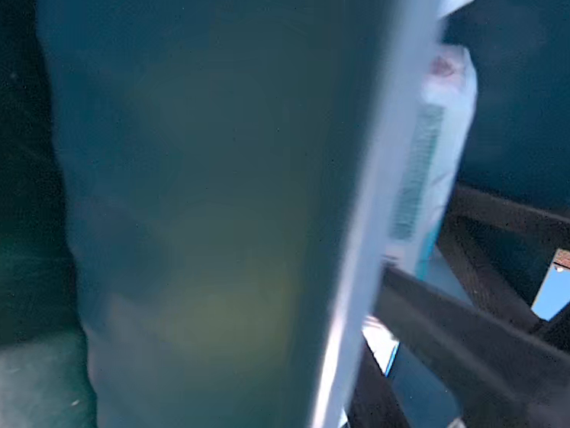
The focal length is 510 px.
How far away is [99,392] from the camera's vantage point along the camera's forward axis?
112 mm

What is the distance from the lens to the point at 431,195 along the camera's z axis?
0.136 m

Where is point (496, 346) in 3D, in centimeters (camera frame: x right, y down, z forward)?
(4.7, 2.9, 11.9)

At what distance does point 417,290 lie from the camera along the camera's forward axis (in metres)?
0.130

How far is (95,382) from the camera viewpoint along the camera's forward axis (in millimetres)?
110

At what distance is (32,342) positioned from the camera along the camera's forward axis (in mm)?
99

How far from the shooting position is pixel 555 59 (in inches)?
6.08

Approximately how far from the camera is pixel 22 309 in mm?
94

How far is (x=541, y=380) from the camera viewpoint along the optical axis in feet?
0.369

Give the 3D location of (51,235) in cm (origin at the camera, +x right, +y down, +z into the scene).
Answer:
(-4.5, 0.4, 9.4)

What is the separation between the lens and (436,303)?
5.02 inches

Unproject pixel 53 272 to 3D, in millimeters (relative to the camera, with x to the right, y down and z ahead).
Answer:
(-46, 11, 97)
